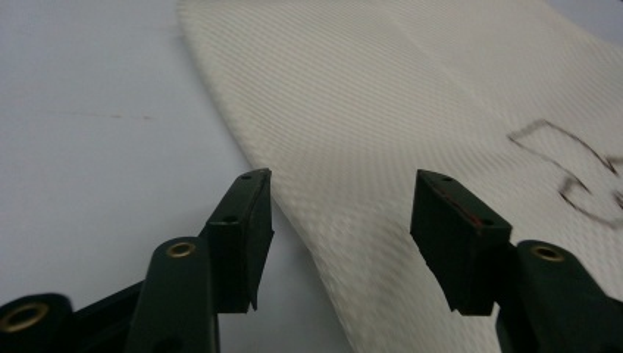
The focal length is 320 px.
Prompt: Estimate the camera's range to the spot at column 431, row 69. (Unit: inches) Leave out the unit.
Response: 8.2

Prompt: Distance from camera to the spot at column 394, row 56 minus distance to the spot at column 249, row 262: what is it? (Unit: inches) Leave out the unit.
Response: 5.2

Prompt: Tell me the distance from the viewpoint to the spot at column 382, row 111. (Unit: inches) Leave out the unit.
Response: 7.1

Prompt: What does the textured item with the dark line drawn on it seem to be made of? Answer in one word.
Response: Fabric

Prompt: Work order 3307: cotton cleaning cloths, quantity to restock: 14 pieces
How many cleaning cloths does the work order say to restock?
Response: 14 pieces

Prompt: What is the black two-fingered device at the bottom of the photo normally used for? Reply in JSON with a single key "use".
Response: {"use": "gripping and picking up objects"}

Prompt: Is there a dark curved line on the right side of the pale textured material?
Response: Yes, there is a dark curved line on the right side of it.

Prompt: which is deeper the spot at column 601, row 255 or the spot at column 312, row 75
Response: spot at column 312, row 75

